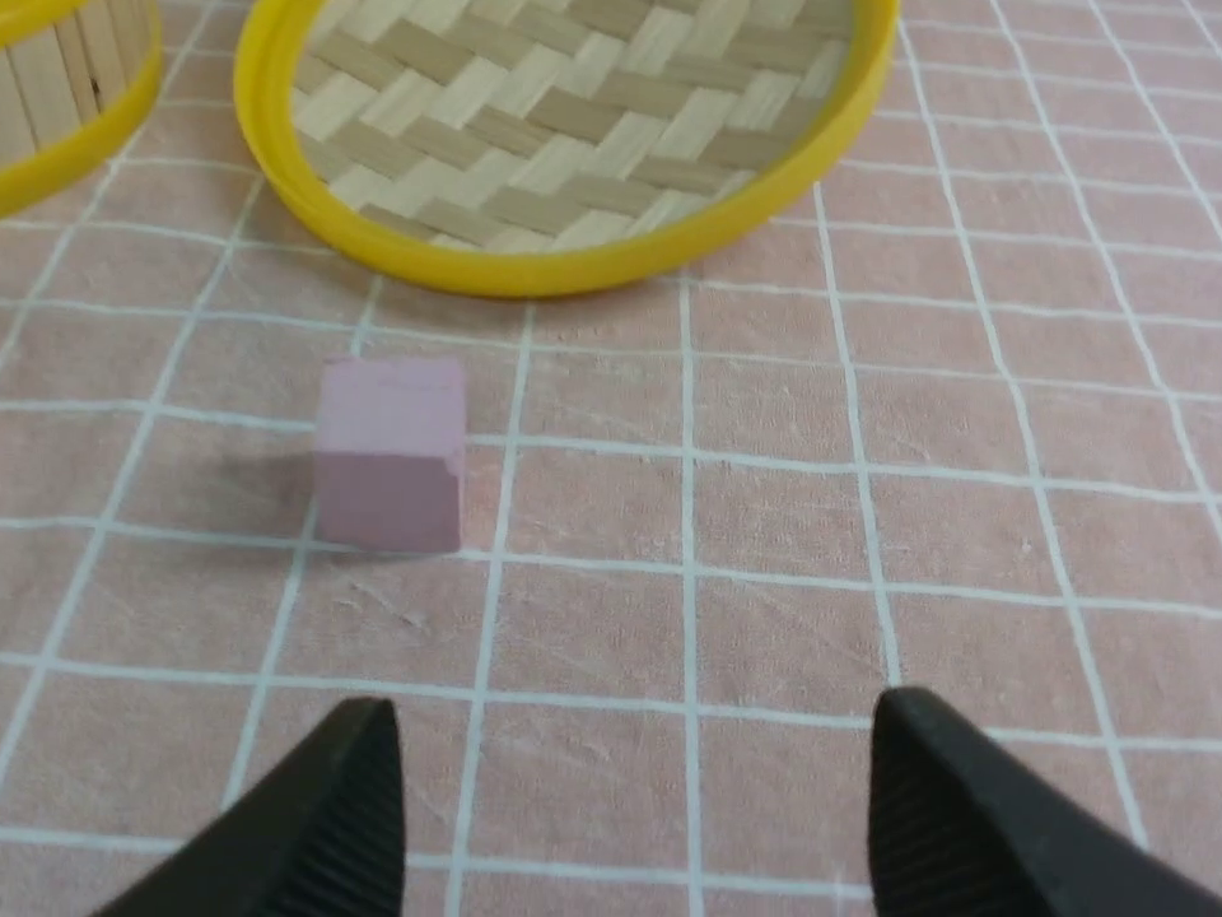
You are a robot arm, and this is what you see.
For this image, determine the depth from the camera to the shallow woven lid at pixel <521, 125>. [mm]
397
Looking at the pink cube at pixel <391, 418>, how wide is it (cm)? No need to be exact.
3
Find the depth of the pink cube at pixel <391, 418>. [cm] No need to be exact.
27
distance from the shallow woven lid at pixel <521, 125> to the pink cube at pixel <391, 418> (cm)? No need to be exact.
17
